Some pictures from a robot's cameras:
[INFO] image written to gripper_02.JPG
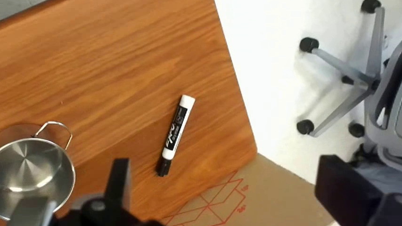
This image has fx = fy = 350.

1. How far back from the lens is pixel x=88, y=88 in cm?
41.8
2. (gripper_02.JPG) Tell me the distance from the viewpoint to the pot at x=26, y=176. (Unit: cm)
39.9
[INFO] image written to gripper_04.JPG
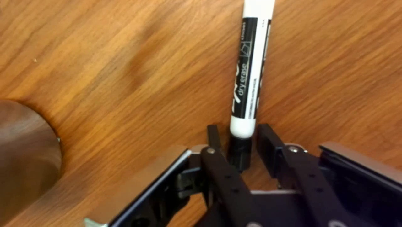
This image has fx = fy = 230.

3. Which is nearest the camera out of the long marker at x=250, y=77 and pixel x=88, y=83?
long marker at x=250, y=77
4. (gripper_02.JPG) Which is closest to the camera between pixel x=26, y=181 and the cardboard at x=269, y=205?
pixel x=26, y=181
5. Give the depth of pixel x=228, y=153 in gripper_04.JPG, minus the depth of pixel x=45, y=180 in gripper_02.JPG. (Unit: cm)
-28.5
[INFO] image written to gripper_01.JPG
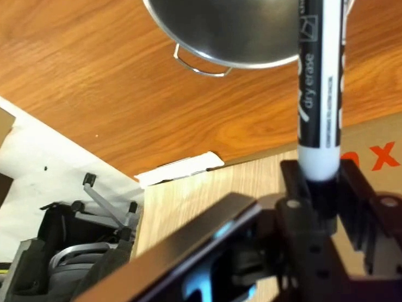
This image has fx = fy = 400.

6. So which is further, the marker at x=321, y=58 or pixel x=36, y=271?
pixel x=36, y=271
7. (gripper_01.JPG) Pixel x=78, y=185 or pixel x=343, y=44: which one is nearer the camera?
pixel x=343, y=44
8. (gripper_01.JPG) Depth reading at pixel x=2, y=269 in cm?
333.8
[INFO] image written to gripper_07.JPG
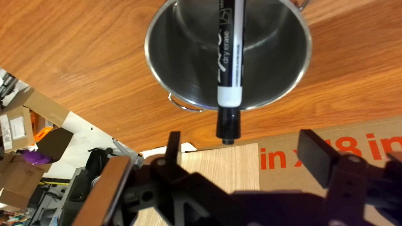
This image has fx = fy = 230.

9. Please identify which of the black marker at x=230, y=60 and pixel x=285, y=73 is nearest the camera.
black marker at x=230, y=60
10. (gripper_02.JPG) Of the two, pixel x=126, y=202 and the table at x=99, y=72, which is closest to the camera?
pixel x=126, y=202
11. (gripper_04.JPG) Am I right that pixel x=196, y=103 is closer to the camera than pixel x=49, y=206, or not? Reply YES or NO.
YES.
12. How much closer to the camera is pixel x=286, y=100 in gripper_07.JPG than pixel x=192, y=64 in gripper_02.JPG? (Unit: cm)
23.0
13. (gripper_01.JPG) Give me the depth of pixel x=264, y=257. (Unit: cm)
12.1
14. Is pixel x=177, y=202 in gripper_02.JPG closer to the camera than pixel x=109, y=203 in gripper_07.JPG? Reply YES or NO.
NO.
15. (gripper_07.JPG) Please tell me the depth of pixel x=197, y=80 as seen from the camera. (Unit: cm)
18.8
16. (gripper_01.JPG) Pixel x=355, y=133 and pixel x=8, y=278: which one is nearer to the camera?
pixel x=355, y=133
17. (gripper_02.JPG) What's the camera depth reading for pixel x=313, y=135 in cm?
161.4
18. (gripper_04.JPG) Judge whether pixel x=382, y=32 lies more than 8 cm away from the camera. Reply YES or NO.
YES.
